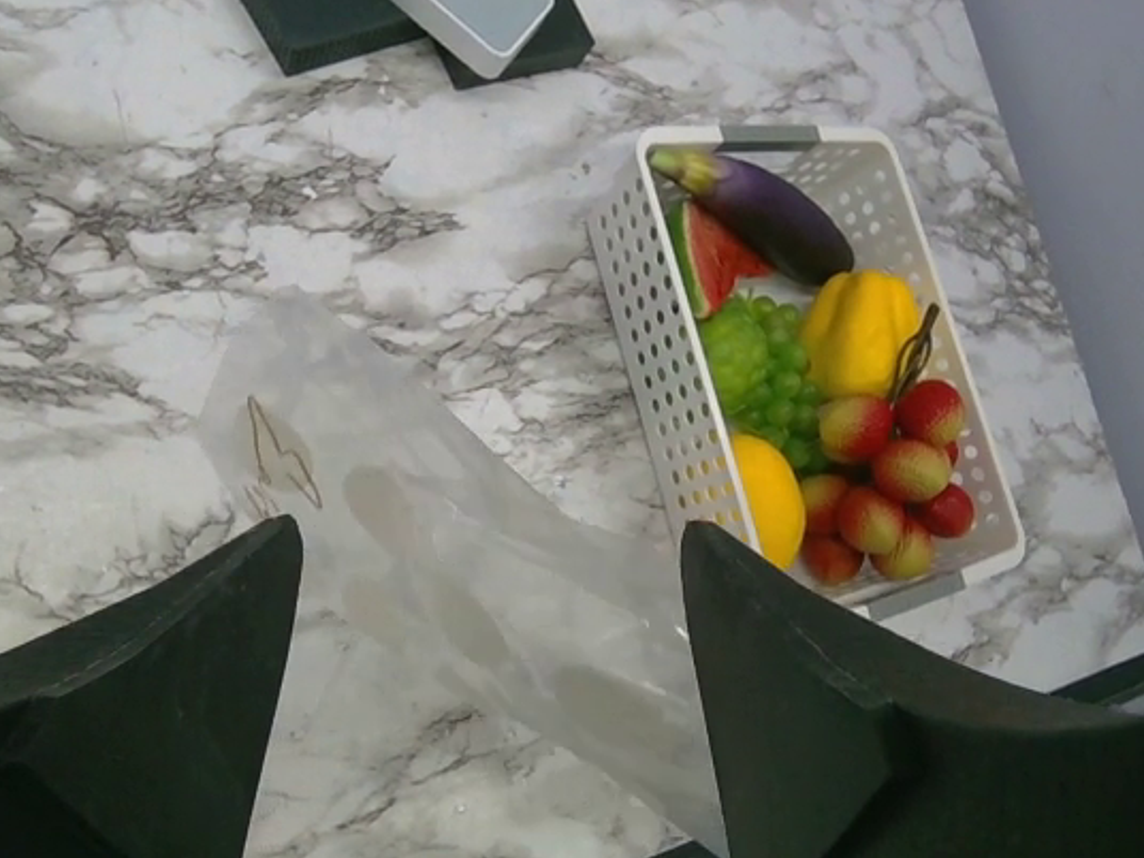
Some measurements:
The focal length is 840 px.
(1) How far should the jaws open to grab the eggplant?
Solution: Around 4.1 cm, I'd say.
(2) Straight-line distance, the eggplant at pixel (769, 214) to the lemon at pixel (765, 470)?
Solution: Roughly 15.8 cm.
